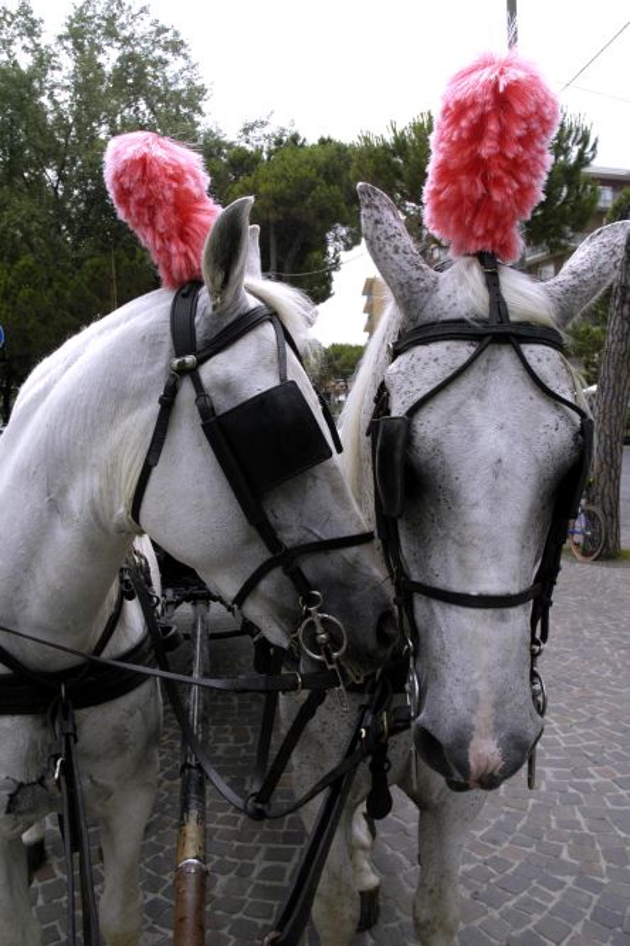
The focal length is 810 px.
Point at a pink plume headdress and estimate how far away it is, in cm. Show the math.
Position in the image: (488, 155)
Opposite edges: (468, 252), (511, 50)
Size in pixels = √((511 - 468)² + (252 - 50)²) = 207 px
True size ≈ 25.7 cm
Distance = focal length · true size / size in pixels = 810 · 25.7 / 207 = 100.6 cm
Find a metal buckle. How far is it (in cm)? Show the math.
Position in the image: (324, 639)
Opposite edges: (308, 593), (346, 709)
Size in pixels = √((346 - 308)² + (709 - 593)²) = 122 px
True size ≈ 13.8 cm
Distance = focal length · true size / size in pixels = 810 · 13.8 / 122 = 91.6 cm
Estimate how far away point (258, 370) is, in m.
0.913
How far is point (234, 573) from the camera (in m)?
0.933
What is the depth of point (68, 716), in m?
1.076
